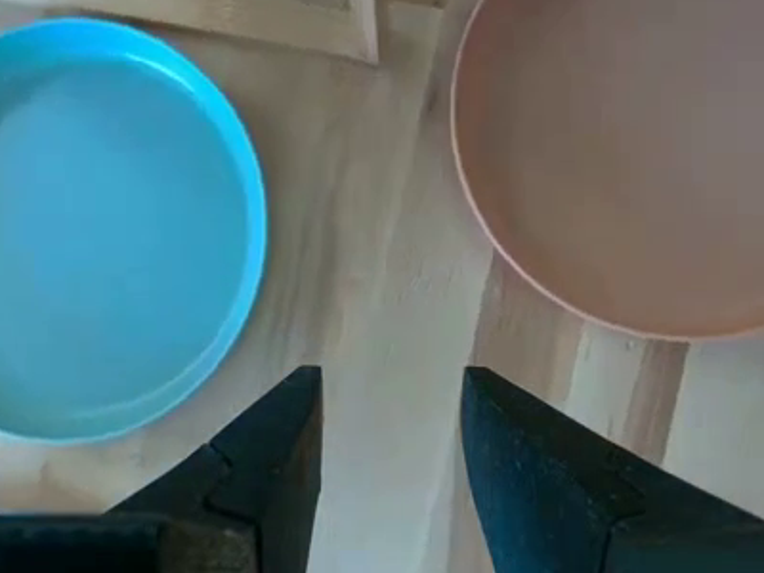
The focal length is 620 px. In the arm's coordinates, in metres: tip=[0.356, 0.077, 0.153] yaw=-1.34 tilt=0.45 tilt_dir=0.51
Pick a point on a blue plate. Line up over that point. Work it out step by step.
Blue plate: pixel (63, 253)
Where the gripper would land: (418, 360)
Error right in the image ≈ -0.164 m
Error up in the image ≈ 0.051 m
Image right, in the arm's axes = (cos(yaw), sin(yaw)) = (cos(-1.34), sin(-1.34)) = (0.229, -0.973)
Image up, in the arm's axes = (-sin(yaw), cos(yaw)) = (0.973, 0.229)
Move = error right × image right + error up × image up = -0.164 × (0.229, -0.973) + 0.051 × (0.973, 0.229) = (0.012, 0.171) m
Goal = tip + move = (0.356, 0.077) + (0.012, 0.171) = (0.368, 0.248) m
Distance to move = √(0.012² + 0.171²) = 0.171 m
Lined up to begin with (within 0.02 m)? 0.171 ≥ 0.02, so no
